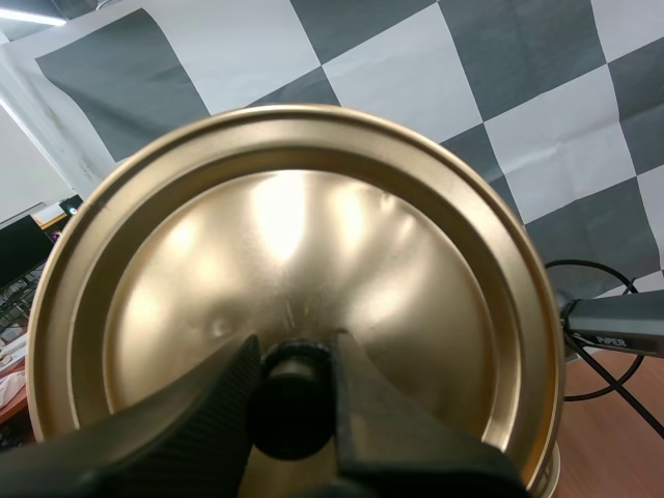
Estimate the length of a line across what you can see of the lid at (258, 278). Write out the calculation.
True size ≈ 18.0 cm
Opposite edges: (50, 259), (555, 307)
Size in pixels = √((555 - 50)² + (307 - 259)²) = 507 px
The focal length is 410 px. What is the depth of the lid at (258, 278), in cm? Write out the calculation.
Distance = focal length × true size / size in pixels = 410 × 18.0 / 507 = 14.6 cm
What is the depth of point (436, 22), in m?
0.492
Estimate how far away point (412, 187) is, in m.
0.149
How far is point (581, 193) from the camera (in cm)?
55.7
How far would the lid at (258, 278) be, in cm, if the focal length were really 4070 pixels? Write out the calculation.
Distance = focal length × true size / size in pixels = 4070 × 18.0 / 507 = 144.5 cm
